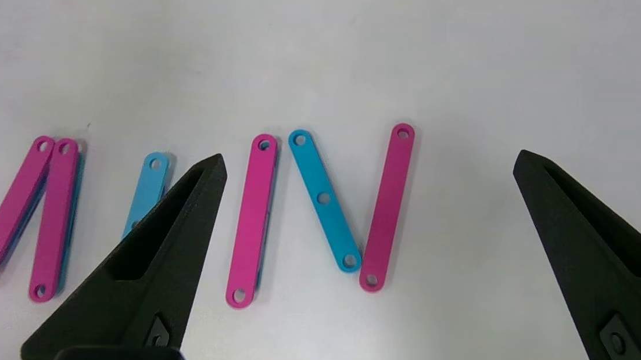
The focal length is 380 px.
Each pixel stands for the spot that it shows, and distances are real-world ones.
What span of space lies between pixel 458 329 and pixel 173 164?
250 millimetres

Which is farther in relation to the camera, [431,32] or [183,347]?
[431,32]

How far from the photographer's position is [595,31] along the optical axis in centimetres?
29.1

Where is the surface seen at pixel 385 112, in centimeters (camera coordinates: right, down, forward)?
(5.2, -5.3, 29.9)

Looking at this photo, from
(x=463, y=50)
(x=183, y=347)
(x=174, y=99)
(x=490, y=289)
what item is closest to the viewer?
(x=490, y=289)

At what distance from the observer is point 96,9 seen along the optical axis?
0.367 metres

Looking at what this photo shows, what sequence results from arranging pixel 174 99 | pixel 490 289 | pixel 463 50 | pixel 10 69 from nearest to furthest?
pixel 490 289
pixel 463 50
pixel 174 99
pixel 10 69

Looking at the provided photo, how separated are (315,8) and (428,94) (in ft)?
0.419

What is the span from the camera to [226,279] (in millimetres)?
284

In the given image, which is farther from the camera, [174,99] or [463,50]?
[174,99]

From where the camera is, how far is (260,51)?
0.330m

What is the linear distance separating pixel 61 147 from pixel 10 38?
0.142m

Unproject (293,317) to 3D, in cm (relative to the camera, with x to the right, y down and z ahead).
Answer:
(-1.9, 9.8, 27.0)

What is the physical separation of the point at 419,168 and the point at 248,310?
0.164 meters

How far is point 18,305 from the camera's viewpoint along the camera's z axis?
305 millimetres

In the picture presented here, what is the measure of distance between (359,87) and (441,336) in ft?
0.646

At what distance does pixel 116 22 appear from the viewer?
359 mm

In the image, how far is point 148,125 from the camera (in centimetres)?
32.7

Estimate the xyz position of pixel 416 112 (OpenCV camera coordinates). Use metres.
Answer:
(0.076, -0.053, 0.296)

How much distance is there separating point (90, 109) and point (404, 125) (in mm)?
270

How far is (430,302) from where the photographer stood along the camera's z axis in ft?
0.847

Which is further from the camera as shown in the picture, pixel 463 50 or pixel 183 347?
pixel 463 50

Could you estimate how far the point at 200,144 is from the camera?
1.035 ft
